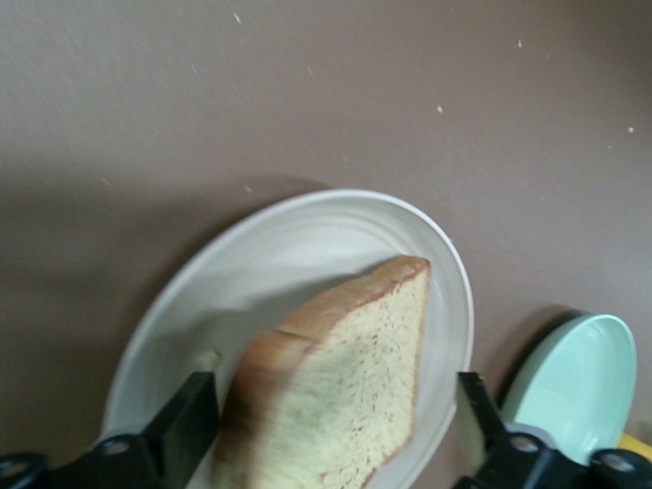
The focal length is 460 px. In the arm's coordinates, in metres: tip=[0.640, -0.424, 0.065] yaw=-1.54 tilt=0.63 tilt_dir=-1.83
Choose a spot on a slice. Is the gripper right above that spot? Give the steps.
Slice: at (338, 398)
Spot straight below the gripper: (320, 370)
Error right in the image: about 0.008 m
Error up in the image: about -0.018 m
Image right, in the arm's axes = (cos(yaw), sin(yaw)) = (cos(-1.54), sin(-1.54)) = (0.031, -1.000)
Image up, in the arm's axes = (-sin(yaw), cos(yaw)) = (1.000, 0.031)
Move = error right * image right + error up * image up = 0.008 * (0.031, -1.000) + (-0.018) * (1.000, 0.031) = (-0.018, -0.009) m
Target = tip + move = (0.640, -0.424) + (-0.018, -0.009) = (0.622, -0.433) m
Distance to move = sqrt((-0.018)^2 + (-0.009)^2) = 0.02012 m
Lined up (within 0.02 m)? 0.02012 >= 0.02, so no
